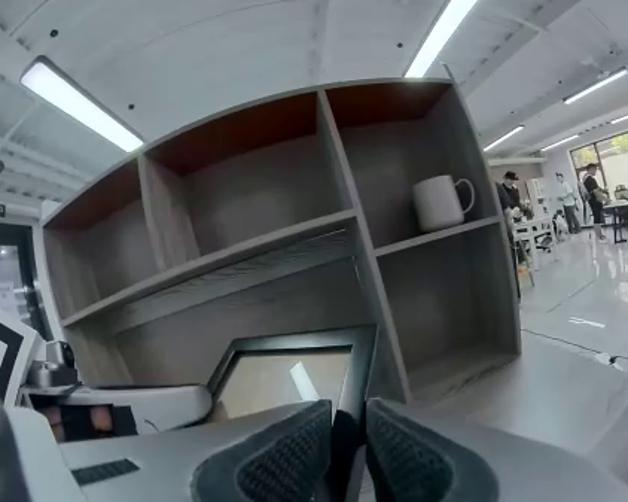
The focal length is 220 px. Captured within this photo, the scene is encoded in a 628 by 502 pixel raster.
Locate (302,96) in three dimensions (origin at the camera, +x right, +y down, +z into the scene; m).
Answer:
(-0.024, -0.248, 0.337)

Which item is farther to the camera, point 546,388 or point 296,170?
point 296,170

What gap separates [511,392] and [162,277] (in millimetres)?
578

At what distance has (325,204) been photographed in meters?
0.456

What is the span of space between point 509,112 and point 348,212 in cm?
462.6

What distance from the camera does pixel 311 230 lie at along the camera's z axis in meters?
0.340

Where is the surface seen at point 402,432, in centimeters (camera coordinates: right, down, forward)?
(3.2, 6.9, 6.4)

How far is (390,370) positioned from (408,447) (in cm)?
35.5

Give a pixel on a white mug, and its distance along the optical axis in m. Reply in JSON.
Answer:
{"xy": [438, 201], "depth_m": 0.356}

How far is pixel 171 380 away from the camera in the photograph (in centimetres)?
44.0

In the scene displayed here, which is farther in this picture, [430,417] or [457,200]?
[457,200]

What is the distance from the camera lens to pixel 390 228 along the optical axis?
1.471 feet

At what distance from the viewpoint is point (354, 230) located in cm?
35.6

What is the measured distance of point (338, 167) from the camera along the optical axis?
1.140 ft

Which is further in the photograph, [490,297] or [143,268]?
[143,268]

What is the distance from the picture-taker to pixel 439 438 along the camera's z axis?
5.0 cm

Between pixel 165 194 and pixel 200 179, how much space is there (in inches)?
3.79

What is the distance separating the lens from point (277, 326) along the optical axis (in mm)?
445
